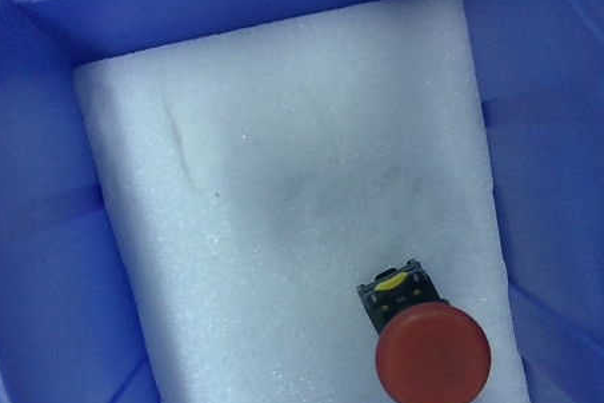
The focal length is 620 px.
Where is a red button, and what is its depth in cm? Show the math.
Position in the image: (431, 355)
Edge pixels: (375, 358), (475, 320)
Span in the image = √((475 − 375)² + (358 − 320)²) = 107 px
Real span ≈ 3.5 cm
Depth = focal length × real span / span in the image = 620 × 3.5 / 107 = 20.3 cm
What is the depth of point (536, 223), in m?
0.233
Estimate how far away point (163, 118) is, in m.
0.268
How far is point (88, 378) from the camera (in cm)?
22.9
